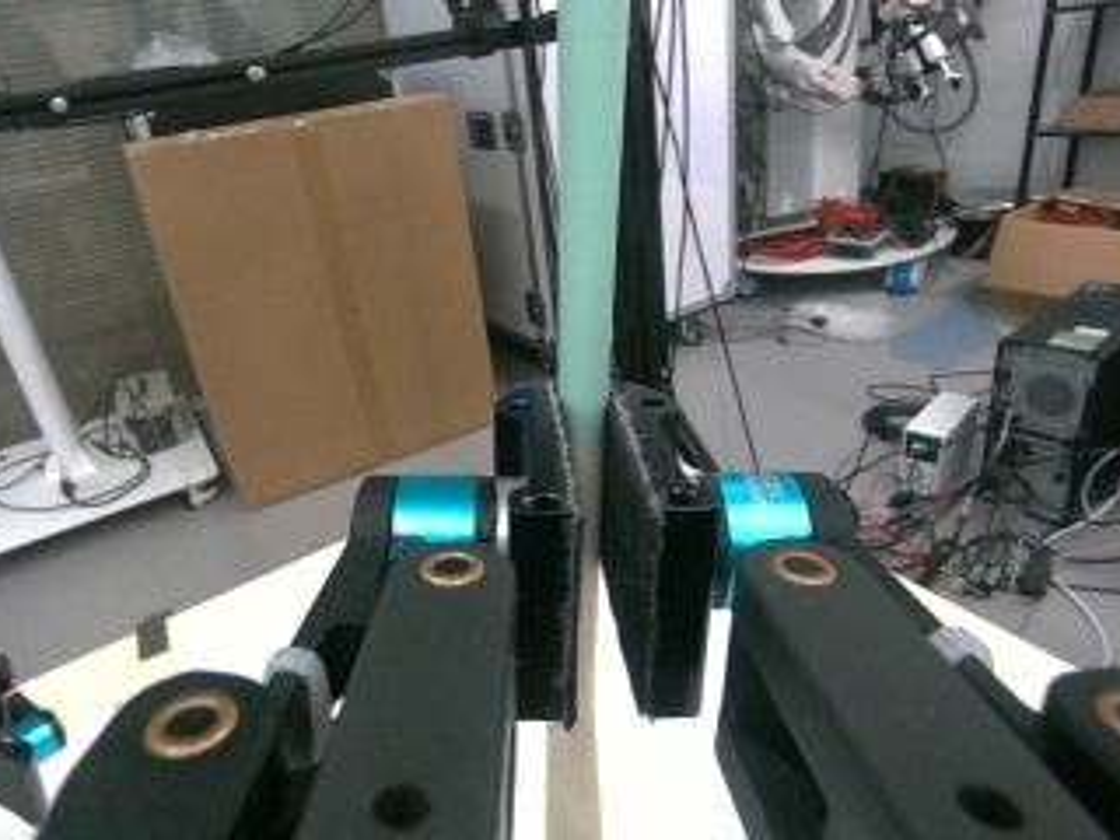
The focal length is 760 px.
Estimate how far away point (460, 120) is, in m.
2.370
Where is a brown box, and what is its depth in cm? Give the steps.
Pixel: (306, 218)
Edges: (183, 329), (469, 247)
Span in pixels = √((469 - 183)² + (329 - 247)²) = 298 px
True span ≈ 73.6 cm
Distance = focal length · true span / span in pixels = 760 · 73.6 / 298 = 187.7 cm
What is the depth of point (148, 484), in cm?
194.8
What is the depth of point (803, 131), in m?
2.848
